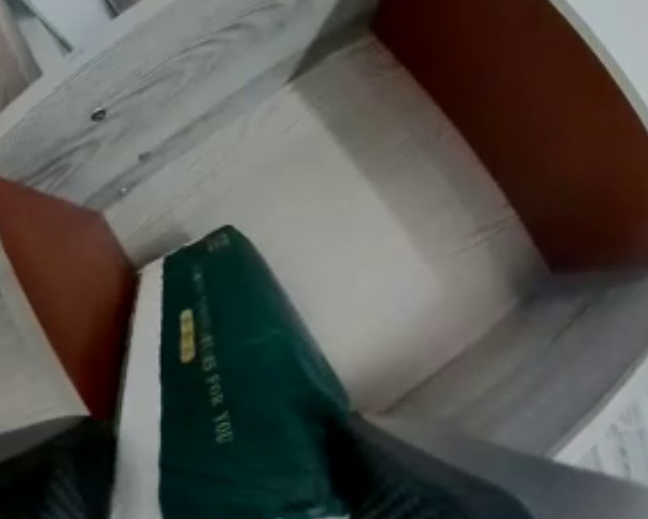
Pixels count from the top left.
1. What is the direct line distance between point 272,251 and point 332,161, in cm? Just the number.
7.8
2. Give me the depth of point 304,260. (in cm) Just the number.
24.5
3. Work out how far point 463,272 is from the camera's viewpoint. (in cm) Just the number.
25.8
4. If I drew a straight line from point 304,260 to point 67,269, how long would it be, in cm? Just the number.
15.3
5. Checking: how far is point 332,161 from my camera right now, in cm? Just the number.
25.2
